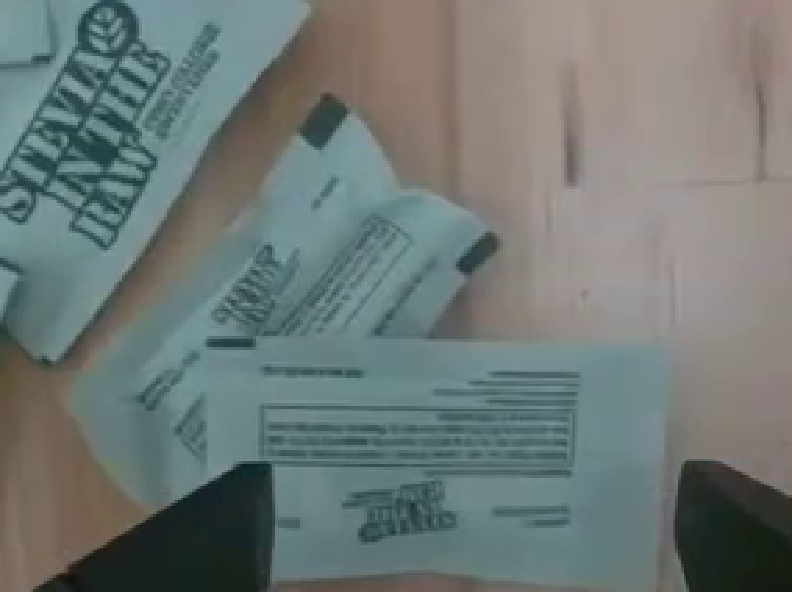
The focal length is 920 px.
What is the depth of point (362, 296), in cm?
12.5
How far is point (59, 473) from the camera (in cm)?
12.7
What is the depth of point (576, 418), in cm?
12.4
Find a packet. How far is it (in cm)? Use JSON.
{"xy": [65, 151], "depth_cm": 12.5}
